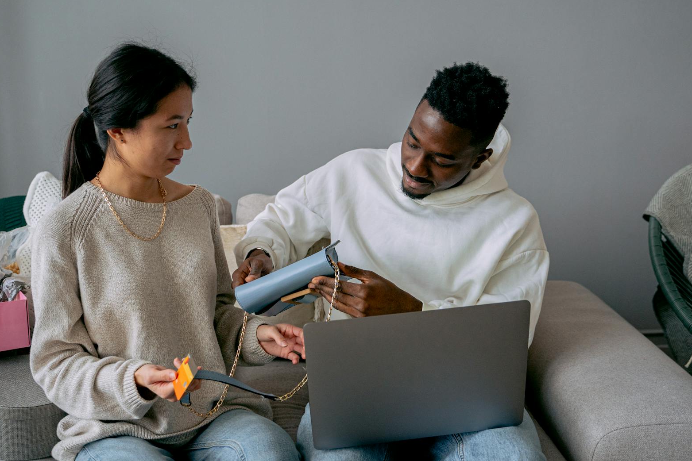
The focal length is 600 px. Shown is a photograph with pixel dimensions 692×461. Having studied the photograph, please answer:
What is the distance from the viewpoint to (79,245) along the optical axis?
1.06m

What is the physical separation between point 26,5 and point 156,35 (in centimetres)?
48

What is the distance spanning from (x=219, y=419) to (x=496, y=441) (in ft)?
1.74

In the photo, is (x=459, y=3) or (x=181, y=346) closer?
(x=181, y=346)

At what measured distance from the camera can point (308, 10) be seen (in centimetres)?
227

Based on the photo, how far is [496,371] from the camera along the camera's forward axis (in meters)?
1.06

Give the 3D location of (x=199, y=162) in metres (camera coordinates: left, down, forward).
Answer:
(0.58, -0.27, 2.34)

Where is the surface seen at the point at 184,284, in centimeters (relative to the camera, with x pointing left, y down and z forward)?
(32, 11, 117)

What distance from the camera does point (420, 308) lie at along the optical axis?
1.26m

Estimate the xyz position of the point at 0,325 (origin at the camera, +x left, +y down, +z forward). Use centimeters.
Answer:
(73, 20, 126)

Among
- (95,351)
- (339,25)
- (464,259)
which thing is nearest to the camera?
(95,351)

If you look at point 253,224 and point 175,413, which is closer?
point 175,413

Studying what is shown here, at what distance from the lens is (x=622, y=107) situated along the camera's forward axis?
97.6 inches

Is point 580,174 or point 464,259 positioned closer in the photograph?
point 464,259

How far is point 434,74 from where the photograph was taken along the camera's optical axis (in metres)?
2.38

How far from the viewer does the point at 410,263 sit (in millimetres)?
1492

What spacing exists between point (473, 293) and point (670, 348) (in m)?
0.86

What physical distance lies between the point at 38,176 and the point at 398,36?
1391 millimetres

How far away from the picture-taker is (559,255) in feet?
8.60

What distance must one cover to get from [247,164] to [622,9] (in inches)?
64.6

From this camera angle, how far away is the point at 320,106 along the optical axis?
7.73ft

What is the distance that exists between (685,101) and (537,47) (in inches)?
27.0

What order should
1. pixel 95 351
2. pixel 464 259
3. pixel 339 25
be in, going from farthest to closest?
pixel 339 25
pixel 464 259
pixel 95 351
